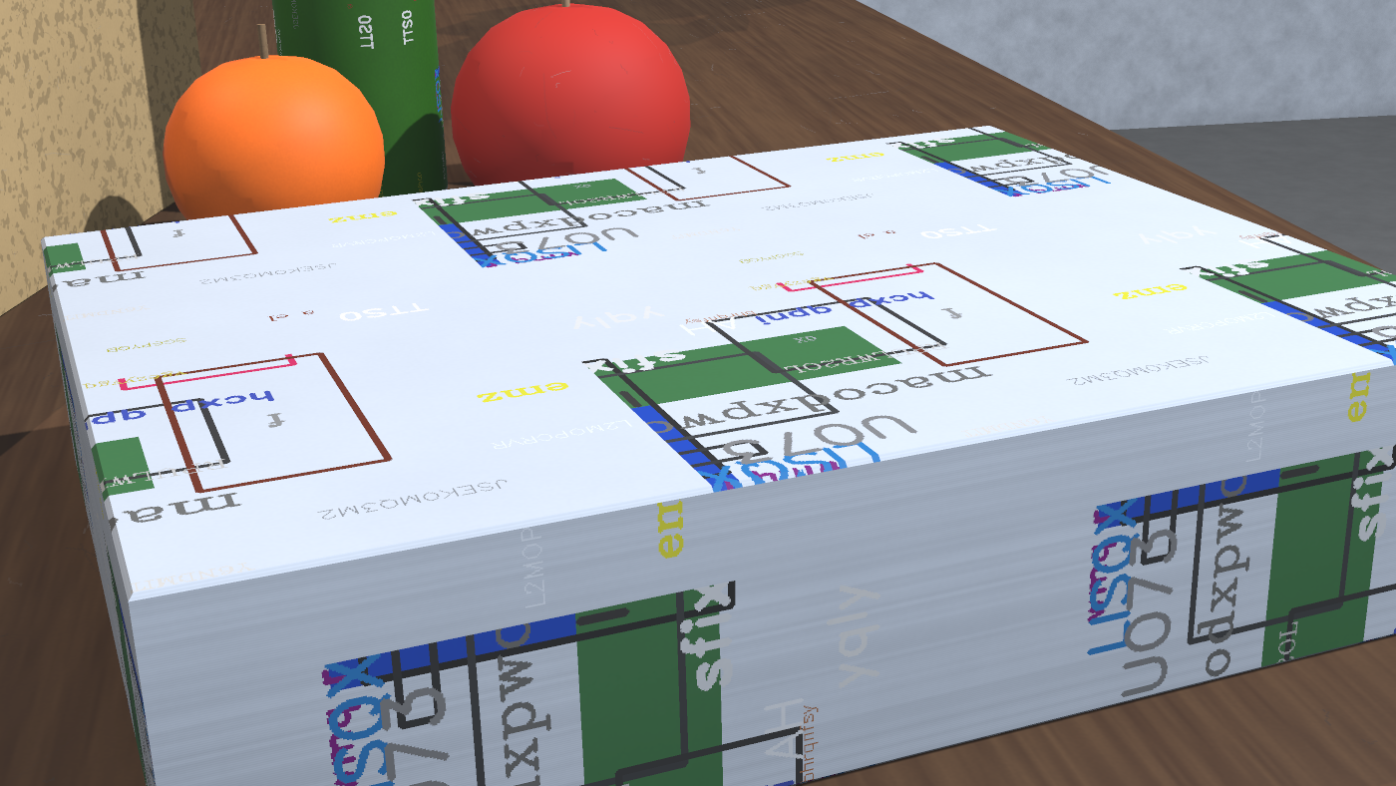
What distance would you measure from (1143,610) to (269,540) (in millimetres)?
142

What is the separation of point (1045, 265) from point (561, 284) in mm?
95

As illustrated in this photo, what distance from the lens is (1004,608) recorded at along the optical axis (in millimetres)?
286

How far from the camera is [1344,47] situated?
420.5 cm

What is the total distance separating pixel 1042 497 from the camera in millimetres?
282

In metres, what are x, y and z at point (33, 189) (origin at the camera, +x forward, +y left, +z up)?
(0.534, 0.196, 0.060)

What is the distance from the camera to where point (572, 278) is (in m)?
0.356

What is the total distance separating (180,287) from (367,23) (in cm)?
24.6

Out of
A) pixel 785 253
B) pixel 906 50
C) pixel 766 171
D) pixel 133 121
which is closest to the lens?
pixel 785 253

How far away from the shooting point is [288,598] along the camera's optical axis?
240 mm

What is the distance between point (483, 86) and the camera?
556 millimetres

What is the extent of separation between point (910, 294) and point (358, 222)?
5.13 inches

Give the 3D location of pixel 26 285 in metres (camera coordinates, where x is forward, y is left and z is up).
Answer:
(0.531, 0.197, 0.031)

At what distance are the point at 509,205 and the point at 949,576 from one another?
0.554ft

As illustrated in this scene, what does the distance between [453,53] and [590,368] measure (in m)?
0.629

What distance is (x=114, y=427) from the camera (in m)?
0.287

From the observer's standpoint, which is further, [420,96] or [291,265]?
[420,96]

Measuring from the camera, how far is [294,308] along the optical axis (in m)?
0.342

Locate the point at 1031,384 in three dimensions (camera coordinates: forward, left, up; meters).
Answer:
(0.295, -0.054, 0.001)

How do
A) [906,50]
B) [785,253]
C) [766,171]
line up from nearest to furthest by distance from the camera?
[785,253], [766,171], [906,50]

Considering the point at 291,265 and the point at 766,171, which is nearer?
the point at 291,265

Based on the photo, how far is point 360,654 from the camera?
9.69 inches
